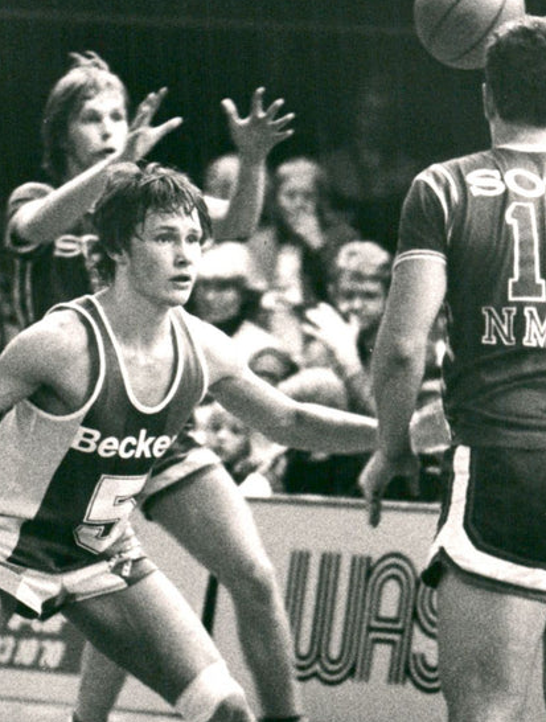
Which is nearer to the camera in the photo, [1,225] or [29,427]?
[29,427]

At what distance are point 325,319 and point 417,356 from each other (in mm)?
7151

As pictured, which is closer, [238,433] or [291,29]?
[238,433]

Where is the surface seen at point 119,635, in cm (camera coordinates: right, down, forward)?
(-39, 70, 615)

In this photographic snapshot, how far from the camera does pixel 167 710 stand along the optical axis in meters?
12.0

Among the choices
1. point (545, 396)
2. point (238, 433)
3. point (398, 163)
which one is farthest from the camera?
point (398, 163)

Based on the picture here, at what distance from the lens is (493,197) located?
211 inches

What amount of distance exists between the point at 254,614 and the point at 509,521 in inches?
111

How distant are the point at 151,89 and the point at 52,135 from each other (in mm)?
8439

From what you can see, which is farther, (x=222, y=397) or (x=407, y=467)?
(x=222, y=397)

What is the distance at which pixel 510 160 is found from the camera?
17.8ft

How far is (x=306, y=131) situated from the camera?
15.7 metres

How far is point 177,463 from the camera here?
7767 millimetres

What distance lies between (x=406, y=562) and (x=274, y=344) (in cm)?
150

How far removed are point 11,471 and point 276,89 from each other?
10.3 m

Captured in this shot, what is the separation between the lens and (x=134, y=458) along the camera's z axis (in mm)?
6151

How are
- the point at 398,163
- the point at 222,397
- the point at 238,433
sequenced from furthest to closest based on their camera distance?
the point at 398,163, the point at 238,433, the point at 222,397

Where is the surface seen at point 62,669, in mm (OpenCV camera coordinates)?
(-1089, 1598, 12407)

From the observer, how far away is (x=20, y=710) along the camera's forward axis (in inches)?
471

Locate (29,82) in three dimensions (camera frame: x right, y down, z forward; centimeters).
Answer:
(-177, -202, 1760)

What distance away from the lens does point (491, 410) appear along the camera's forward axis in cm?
536

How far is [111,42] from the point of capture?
17412mm

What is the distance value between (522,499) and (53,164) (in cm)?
379
